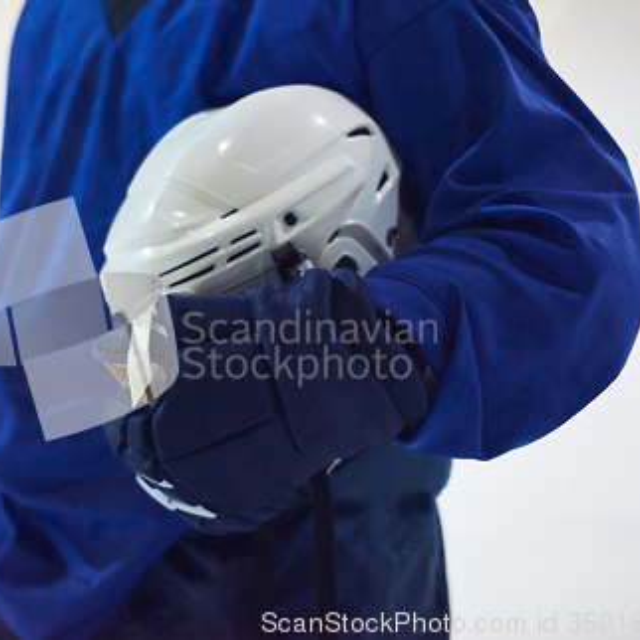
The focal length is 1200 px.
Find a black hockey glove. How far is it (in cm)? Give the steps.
Location: (269, 396)
Edges: (142, 480), (388, 324)
Span in the image = sqrt((388 - 142)^2 + (480 - 324)^2) = 291 px
Real span: about 23.3 cm
Depth = focal length * real span / span in the image = 1200 * 23.3 / 291 = 96.1 cm
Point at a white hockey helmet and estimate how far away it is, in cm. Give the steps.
Location: (261, 193)
Edges: (110, 237), (392, 158)
Span in the image = sqrt((392 - 110)^2 + (237 - 158)^2) = 293 px
Real span: about 27.8 cm
Depth = focal length * real span / span in the image = 1200 * 27.8 / 293 = 113.9 cm
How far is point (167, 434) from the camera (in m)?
0.975
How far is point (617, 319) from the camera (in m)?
1.044
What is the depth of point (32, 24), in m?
1.562
